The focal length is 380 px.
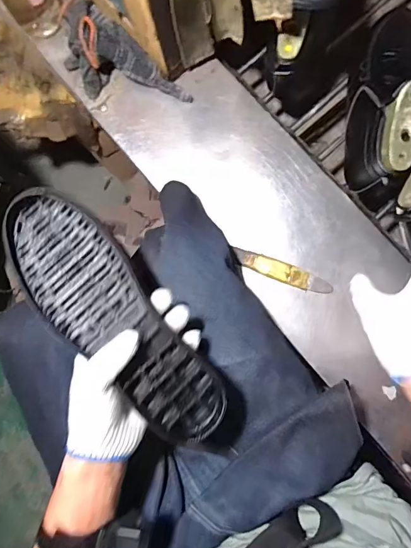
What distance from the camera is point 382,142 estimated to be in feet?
1.69

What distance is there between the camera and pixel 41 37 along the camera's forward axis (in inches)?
25.42

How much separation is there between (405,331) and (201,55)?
48.3 centimetres

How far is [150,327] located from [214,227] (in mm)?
191

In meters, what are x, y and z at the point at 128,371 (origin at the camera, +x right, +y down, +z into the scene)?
(-0.077, 0.098, 0.385)

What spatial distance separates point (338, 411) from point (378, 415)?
118mm

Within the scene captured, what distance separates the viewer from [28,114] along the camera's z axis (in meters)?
0.95

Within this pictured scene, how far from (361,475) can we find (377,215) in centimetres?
37.3

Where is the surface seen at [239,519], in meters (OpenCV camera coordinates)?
(0.037, 0.269, 0.418)

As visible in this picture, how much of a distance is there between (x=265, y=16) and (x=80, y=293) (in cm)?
41.3

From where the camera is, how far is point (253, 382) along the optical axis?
1.485ft

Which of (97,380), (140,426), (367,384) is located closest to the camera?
(97,380)

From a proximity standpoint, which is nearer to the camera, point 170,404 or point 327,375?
point 170,404

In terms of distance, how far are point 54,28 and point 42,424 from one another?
2.013ft

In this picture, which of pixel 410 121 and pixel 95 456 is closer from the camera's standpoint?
pixel 95 456

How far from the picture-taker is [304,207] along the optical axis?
0.58 meters

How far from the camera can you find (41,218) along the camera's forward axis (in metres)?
0.40

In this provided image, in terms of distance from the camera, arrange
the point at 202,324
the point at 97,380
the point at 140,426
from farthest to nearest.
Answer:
the point at 202,324 → the point at 140,426 → the point at 97,380

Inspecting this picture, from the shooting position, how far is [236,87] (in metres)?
0.60

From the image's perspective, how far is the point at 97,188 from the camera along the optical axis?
53.14 inches

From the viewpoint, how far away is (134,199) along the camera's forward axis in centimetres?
133.3

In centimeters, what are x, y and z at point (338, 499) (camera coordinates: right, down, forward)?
(15.4, 26.0, 44.0)
